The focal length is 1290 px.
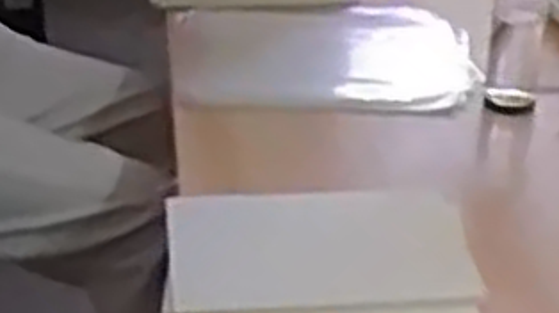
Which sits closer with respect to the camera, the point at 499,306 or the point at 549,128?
the point at 499,306

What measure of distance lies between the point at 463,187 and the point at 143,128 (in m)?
0.526

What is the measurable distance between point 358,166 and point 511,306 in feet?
0.960

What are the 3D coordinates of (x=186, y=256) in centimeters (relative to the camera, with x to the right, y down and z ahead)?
(-9.0, 9.7, 124.7)

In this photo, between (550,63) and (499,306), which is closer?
(499,306)

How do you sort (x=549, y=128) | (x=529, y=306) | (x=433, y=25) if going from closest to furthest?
(x=529, y=306)
(x=549, y=128)
(x=433, y=25)

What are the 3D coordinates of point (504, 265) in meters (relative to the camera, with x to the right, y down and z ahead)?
(0.219, 0.106, 1.241)

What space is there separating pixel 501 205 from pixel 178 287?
35.6 cm

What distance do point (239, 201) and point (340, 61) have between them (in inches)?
13.13

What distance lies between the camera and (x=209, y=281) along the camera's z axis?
48.63 inches

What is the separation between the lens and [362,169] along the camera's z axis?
141.9 cm

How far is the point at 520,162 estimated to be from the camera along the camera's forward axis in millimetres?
1419

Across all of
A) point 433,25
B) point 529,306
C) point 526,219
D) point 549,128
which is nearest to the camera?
point 529,306

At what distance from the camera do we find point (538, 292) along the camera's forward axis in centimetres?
121.1

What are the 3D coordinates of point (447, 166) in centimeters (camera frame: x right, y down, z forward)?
(18.5, 1.1, 141.1)

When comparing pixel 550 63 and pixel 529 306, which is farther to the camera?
pixel 550 63

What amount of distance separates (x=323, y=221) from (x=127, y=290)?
364mm

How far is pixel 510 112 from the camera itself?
4.923 ft

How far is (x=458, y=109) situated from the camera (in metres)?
1.497

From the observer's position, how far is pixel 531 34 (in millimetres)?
1464

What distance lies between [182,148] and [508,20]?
0.408m

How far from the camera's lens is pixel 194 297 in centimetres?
123.2

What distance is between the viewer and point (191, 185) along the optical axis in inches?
53.16
